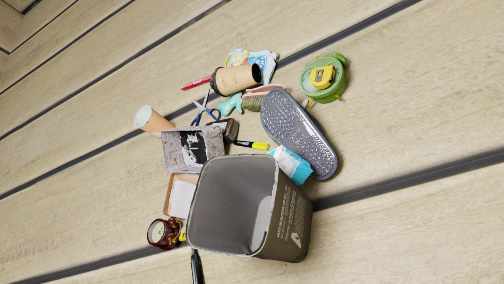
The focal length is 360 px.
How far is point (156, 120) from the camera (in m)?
1.15
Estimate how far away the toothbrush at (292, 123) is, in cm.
94.7
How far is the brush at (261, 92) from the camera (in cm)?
101.2
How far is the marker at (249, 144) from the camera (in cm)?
100.0
